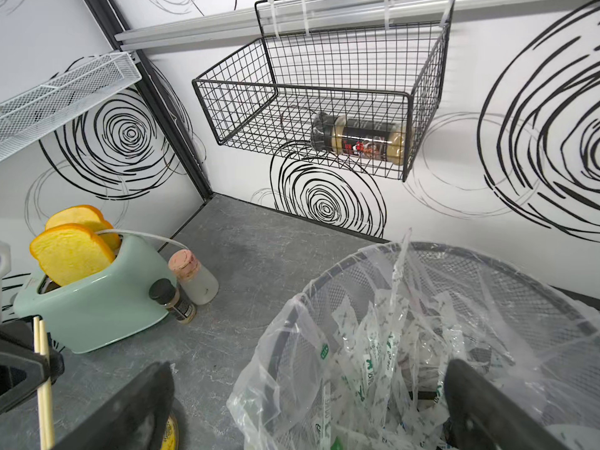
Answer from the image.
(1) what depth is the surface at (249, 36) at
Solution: 45.3 centimeters
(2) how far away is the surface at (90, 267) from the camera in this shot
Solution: 50.6 centimeters
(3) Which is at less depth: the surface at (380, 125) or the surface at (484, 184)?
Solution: the surface at (380, 125)
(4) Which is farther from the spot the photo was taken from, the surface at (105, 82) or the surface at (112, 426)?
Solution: the surface at (105, 82)
